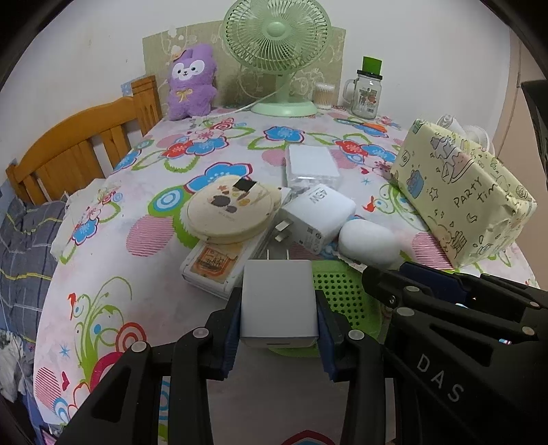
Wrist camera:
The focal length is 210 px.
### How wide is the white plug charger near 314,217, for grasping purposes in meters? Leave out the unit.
0.047

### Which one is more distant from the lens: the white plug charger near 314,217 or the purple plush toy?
purple plush toy

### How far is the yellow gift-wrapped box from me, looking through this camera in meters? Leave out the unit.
0.154

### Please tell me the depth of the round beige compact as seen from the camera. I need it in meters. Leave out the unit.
0.163

